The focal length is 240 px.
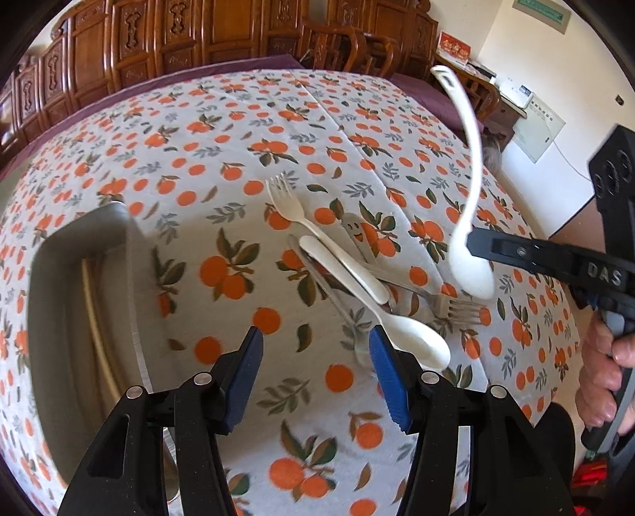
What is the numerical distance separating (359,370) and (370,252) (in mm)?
105

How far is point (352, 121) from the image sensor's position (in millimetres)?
340

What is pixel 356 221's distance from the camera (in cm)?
23.3

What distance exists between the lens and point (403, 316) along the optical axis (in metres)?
0.188

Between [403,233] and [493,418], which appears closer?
[493,418]

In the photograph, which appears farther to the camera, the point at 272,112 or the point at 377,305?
the point at 272,112

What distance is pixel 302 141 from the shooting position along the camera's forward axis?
0.946 feet

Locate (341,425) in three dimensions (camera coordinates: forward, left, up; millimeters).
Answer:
(148, -17, -111)

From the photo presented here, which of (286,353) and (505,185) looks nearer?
(286,353)

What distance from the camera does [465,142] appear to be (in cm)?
87.0

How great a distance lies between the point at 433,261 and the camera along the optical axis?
229 mm

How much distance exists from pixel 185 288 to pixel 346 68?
0.770m

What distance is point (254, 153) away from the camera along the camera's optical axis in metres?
0.263

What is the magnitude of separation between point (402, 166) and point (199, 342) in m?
0.315

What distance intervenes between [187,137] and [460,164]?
0.440m

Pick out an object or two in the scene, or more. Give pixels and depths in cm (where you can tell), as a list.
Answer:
- ladle (471, 274): 15.0 cm
- white fork (294, 214): 22.5 cm
- cloth (223, 130): 27.9 cm
- grey tray (79, 247)

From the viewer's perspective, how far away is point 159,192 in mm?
215

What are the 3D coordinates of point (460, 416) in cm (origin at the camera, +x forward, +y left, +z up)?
(6.2, -4.9, -5.0)
